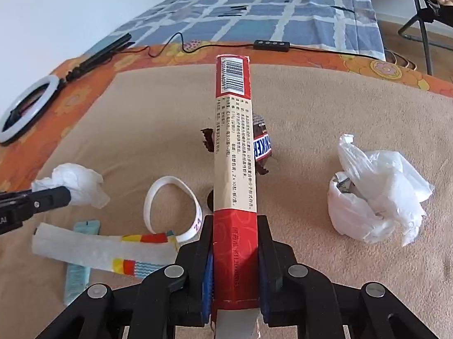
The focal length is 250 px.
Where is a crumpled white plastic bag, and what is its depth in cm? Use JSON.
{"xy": [377, 201], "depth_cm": 16.8}
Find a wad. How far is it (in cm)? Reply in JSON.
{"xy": [76, 185], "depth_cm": 19.8}
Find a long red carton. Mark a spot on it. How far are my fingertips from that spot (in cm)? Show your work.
Where the fingertips would meet: pixel (237, 227), depth ≈ 12.9 cm
Long red carton: pixel (235, 148), depth ≈ 11.3 cm
Forward = object depth − fingertip depth = 11.3 − 12.9 = -1.6 cm
Right of the fingertips ≈ -0.1 cm
Down from the fingertips ≈ -4.1 cm
Total distance = √(forward² + right² + down²) = √((-1.6)² + (-0.1)² + (-4.1)²) = 4.4 cm
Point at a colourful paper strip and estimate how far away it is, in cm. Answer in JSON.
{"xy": [105, 250], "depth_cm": 19.9}
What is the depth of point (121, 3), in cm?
88.4
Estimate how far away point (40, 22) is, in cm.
57.4
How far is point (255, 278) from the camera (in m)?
0.088
